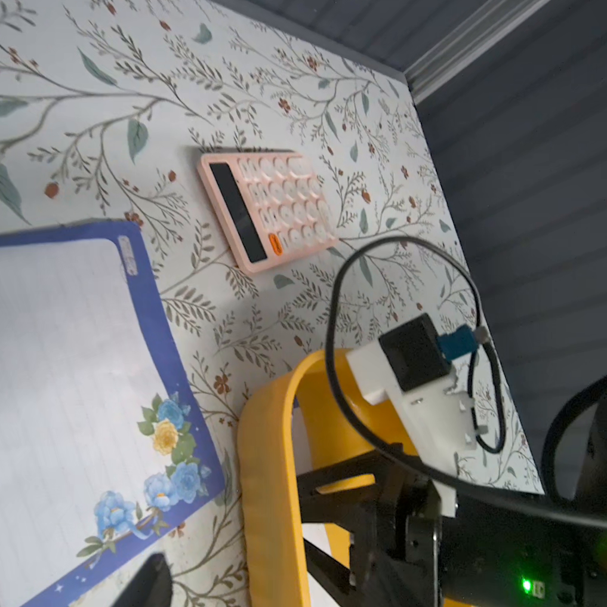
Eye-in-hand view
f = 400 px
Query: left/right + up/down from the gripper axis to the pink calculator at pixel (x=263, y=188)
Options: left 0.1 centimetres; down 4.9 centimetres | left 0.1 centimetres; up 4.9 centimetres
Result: left 0.1 centimetres; up 4.9 centimetres
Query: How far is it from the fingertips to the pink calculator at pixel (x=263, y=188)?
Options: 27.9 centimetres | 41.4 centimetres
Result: 27.9 centimetres
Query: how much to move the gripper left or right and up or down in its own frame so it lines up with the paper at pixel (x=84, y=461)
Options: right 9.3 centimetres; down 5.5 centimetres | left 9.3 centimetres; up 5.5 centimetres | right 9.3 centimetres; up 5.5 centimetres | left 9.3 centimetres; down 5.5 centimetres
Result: left 9.3 centimetres; down 5.5 centimetres
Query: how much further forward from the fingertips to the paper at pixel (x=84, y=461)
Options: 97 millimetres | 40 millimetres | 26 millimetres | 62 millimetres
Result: 97 millimetres
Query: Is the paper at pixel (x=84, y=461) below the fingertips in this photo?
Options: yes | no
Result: no
